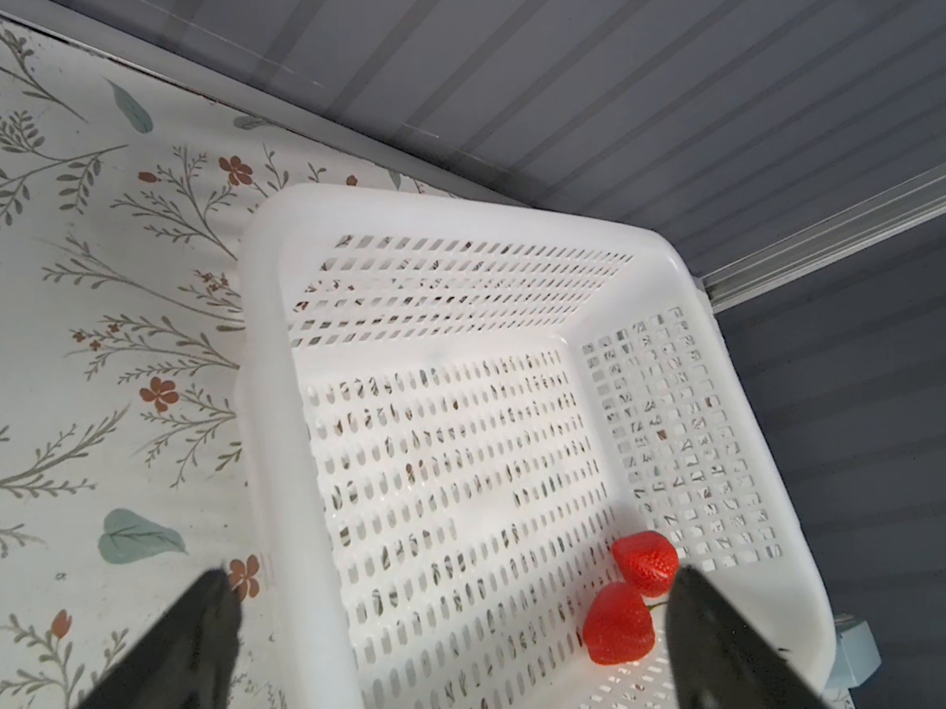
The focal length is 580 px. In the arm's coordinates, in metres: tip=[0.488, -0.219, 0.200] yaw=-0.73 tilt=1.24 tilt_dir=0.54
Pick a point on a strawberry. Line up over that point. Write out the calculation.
Strawberry: at (617, 632)
Spot straight below the gripper: (119, 676)
Gap right in the picture ≈ 0.259 m
Gap up in the picture ≈ 0.029 m
Picture right, in the arm's axes = (cos(yaw), sin(yaw)) = (cos(-0.73), sin(-0.73)) = (0.745, -0.667)
Picture up, in the arm's axes = (-sin(yaw), cos(yaw)) = (0.667, 0.745)
Move = gap right · picture right + gap up · picture up = 0.259 · (0.745, -0.667) + 0.029 · (0.667, 0.745) = (0.212, -0.151) m
Target = tip + move = (0.488, -0.219) + (0.212, -0.151) = (0.700, -0.370) m
Distance to move = √(0.212² + (-0.151)²) = 0.260 m
Already lined up (within 0.02 m)? 0.260 ≥ 0.02, so no
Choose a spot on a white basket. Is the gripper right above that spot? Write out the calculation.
White basket: at (496, 410)
Spot straight below the gripper: (119, 676)
Gap right in the picture ≈ 0.186 m
Gap up in the picture ≈ 0.144 m
Picture right, in the arm's axes = (cos(yaw), sin(yaw)) = (cos(-0.73), sin(-0.73)) = (0.745, -0.667)
Picture up, in the arm's axes = (-sin(yaw), cos(yaw)) = (0.667, 0.745)
Move = gap right · picture right + gap up · picture up = 0.186 · (0.745, -0.667) + 0.144 · (0.667, 0.745) = (0.235, -0.017) m
Target = tip + move = (0.488, -0.219) + (0.235, -0.017) = (0.723, -0.236) m
Distance to move = √(0.235² + (-0.017)²) = 0.236 m
Lined up (within 0.02 m)? 0.236 ≥ 0.02, so no
